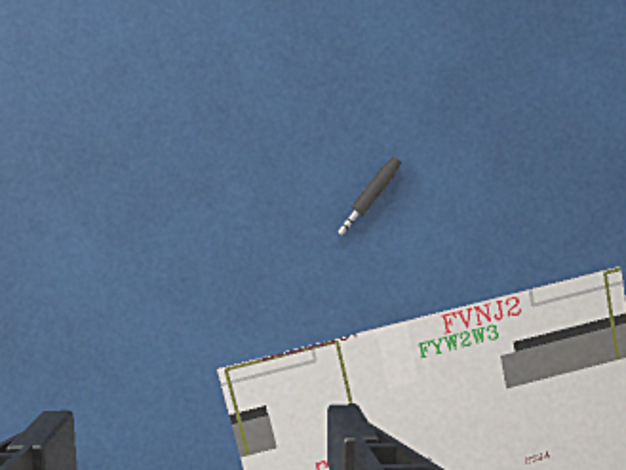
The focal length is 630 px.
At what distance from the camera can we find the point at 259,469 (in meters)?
0.308

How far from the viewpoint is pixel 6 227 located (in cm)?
28.7

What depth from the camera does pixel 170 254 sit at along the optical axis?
0.981 ft

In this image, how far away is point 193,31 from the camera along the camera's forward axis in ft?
0.980

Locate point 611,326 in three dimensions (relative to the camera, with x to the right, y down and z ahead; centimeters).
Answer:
(15.2, 4.8, 33.4)

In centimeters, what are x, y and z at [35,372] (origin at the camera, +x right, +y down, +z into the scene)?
(-13.5, 6.6, 29.0)

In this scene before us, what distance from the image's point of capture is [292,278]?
0.308 metres

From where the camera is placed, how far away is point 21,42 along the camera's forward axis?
0.943 ft

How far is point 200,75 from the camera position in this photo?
0.300 m

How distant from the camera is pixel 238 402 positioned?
305 mm

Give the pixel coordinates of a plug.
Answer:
[371,193]
